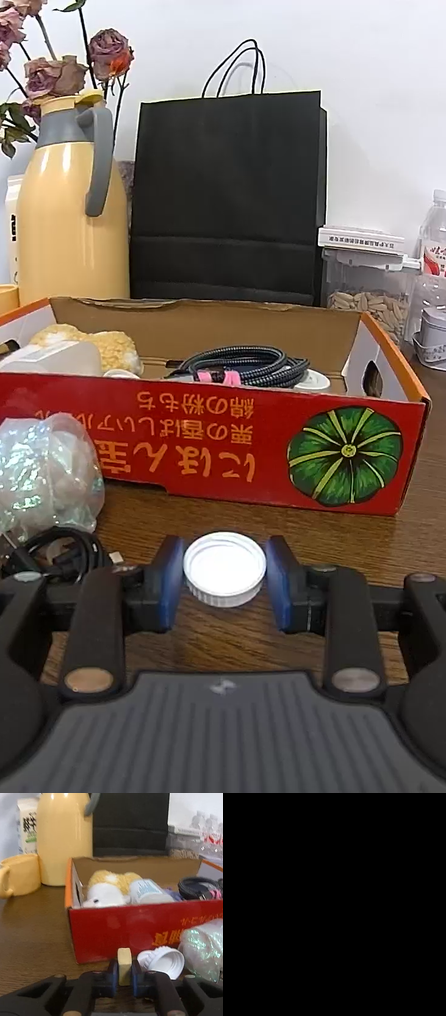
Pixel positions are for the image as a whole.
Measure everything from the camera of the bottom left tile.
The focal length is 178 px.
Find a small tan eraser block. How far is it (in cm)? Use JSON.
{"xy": [124, 965], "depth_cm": 13.0}
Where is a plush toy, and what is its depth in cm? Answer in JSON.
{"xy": [107, 889], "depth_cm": 24.4}
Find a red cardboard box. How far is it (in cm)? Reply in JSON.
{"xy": [126, 927], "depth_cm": 17.4}
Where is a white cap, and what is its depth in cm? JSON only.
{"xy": [164, 959], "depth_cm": 15.2}
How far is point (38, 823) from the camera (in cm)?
31.9
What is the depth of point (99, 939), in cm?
17.4
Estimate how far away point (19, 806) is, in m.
0.341
